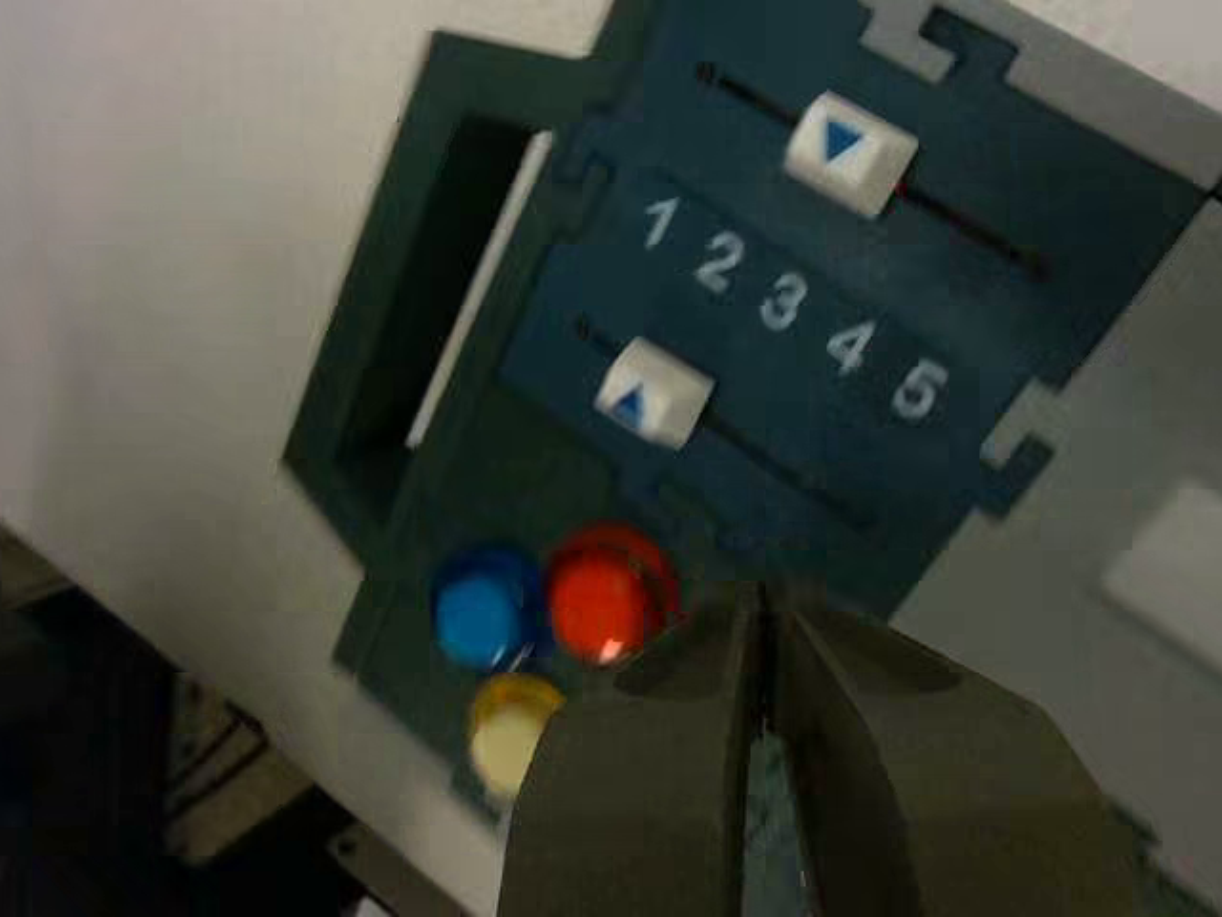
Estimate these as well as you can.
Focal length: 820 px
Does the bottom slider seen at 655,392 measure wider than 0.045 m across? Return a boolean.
False
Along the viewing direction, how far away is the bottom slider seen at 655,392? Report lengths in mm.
Close to 152 mm.
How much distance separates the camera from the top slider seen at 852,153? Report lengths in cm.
12.9 cm or so.
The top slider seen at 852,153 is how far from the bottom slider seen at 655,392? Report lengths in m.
It's about 0.054 m.
